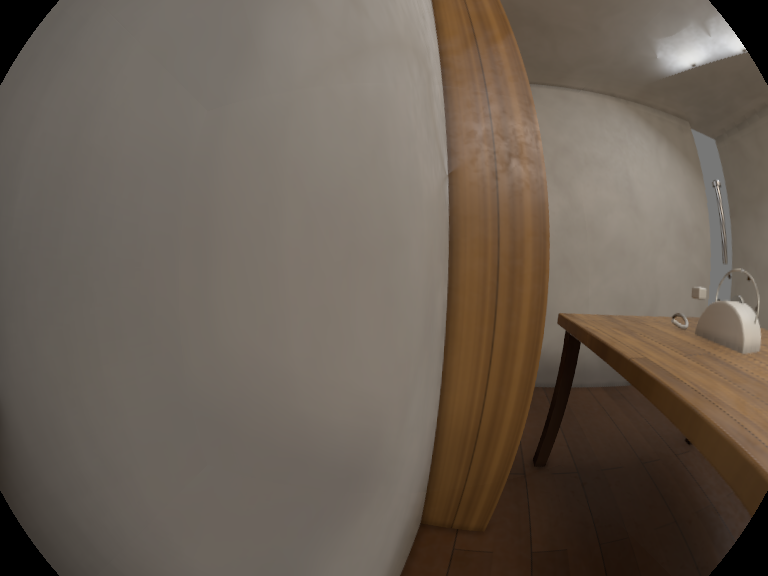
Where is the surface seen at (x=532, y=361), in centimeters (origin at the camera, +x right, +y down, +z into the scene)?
(35.3, 17.5, 53.7)

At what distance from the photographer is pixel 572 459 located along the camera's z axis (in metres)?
0.864

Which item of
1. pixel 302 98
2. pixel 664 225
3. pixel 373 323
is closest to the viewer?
pixel 302 98

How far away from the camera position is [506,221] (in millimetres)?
536

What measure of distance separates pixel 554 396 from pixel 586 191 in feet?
5.098

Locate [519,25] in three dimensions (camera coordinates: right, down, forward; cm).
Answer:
(86.7, -167.9, 89.3)

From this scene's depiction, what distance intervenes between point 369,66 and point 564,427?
70.12 inches

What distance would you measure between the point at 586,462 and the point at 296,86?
1.579 m

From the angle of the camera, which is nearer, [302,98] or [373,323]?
[302,98]

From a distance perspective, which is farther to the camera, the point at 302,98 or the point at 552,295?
the point at 552,295

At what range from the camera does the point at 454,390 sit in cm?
60.8

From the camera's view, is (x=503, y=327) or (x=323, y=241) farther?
(x=503, y=327)

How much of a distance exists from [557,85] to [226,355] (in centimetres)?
265.7

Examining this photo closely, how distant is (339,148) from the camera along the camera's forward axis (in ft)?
0.378

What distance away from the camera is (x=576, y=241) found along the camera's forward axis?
5.070 ft

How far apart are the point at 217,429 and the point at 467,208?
0.605 metres

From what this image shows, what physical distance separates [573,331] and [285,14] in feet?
3.302

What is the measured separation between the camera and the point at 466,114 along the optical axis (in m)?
0.537

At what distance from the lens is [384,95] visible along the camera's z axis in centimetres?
16.6

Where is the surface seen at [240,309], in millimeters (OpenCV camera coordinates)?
(-42, 6, 69)

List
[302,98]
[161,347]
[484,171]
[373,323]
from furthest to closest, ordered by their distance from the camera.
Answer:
[484,171] > [373,323] > [302,98] > [161,347]

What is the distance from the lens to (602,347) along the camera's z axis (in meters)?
0.508

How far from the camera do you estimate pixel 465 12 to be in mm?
476
